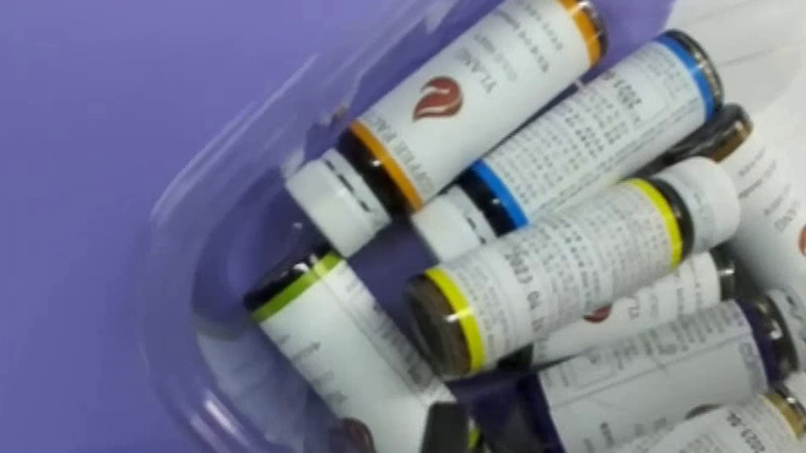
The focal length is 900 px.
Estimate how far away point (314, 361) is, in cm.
19.9
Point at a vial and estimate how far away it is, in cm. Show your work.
Location: (529, 48)
Endpoints: (417, 68), (484, 151)
Size in the image = √((484 − 417)² + (151 − 68)²) = 107 px
Physical size ≈ 2.3 cm
Depth = focal length × physical size / size in the image = 900 × 2.3 / 107 = 19.3 cm
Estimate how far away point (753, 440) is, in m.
0.242
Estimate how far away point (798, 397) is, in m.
0.265
